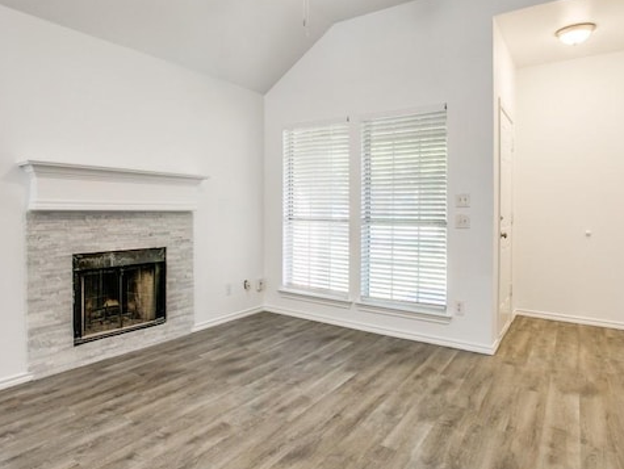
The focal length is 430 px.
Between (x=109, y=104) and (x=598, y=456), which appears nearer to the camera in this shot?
(x=598, y=456)

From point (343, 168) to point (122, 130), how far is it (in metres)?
2.23

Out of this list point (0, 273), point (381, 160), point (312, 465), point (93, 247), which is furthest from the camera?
point (381, 160)

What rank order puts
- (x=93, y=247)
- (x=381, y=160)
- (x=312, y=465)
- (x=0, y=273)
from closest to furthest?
(x=312, y=465) < (x=0, y=273) < (x=93, y=247) < (x=381, y=160)

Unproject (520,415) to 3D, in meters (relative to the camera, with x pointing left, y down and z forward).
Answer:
(-1.25, 1.09, 2.78)

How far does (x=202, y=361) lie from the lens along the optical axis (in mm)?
3459

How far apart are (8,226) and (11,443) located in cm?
142

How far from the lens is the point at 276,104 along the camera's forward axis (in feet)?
16.4

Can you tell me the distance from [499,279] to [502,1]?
2.41 metres

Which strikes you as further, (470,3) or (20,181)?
(470,3)

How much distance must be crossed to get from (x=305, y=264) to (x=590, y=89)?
357cm

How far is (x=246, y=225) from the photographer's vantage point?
4911mm

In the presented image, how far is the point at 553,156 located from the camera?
5024 millimetres

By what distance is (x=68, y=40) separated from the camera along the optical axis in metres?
3.09

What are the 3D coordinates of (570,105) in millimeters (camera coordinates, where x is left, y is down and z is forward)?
(-2791, -1415, 4898)

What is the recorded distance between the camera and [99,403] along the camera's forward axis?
2.67 metres

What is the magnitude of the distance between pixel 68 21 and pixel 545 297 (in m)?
5.51

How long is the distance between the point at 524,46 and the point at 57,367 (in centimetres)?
512

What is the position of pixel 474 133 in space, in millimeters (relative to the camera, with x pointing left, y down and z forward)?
(-1389, -883, 3814)

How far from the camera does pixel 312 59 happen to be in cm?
467

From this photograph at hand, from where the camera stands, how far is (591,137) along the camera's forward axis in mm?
4837

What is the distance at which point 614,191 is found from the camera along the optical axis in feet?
15.7
